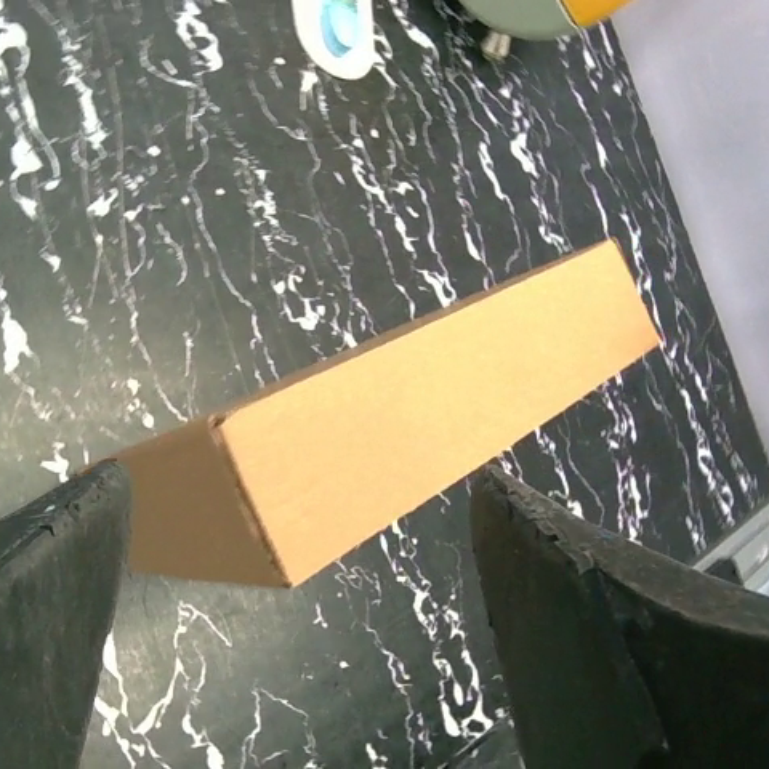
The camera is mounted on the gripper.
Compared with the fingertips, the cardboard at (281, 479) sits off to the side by seven millimetres left.
